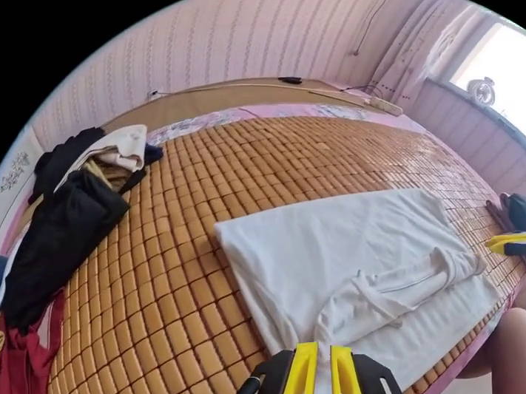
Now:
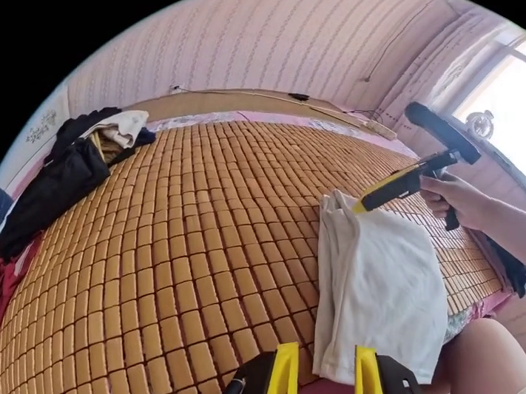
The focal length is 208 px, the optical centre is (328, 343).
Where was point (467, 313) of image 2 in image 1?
[504, 305]
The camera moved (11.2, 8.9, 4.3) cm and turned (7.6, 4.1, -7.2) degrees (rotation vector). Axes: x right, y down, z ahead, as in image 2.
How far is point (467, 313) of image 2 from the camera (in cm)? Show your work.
Same point in image 1: (504, 305)
Lens distortion: too large to triangulate
Depth by eye ≈ 44.2 cm
